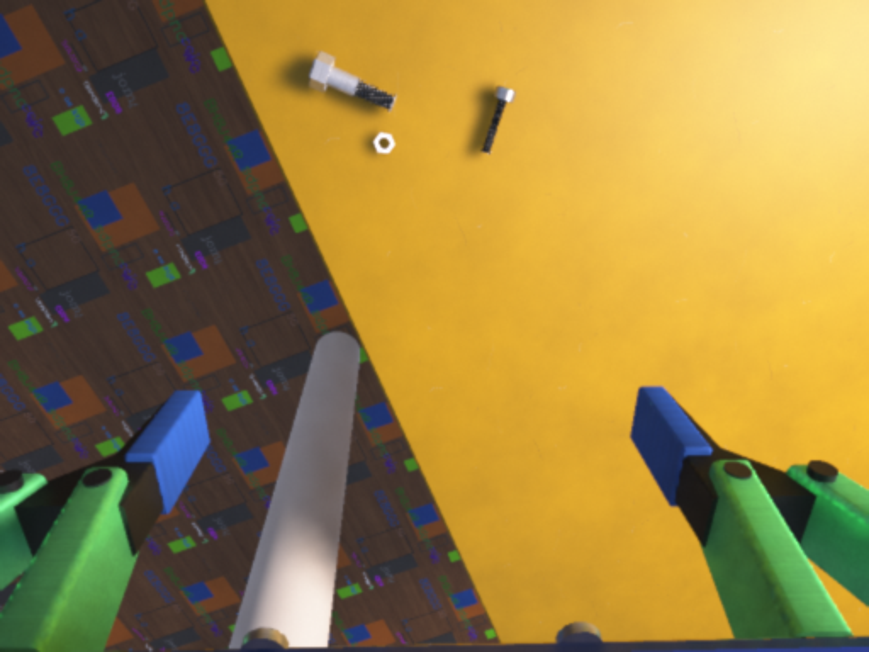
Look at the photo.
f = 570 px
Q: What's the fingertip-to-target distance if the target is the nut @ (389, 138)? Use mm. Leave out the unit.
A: 215
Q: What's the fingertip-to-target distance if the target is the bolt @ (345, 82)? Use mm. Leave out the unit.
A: 217
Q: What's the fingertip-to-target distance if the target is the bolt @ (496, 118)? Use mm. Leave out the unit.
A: 220
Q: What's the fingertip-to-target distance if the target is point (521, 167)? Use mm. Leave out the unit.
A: 227
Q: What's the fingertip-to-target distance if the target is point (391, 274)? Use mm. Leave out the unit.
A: 218
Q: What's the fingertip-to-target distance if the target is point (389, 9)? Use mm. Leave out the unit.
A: 240
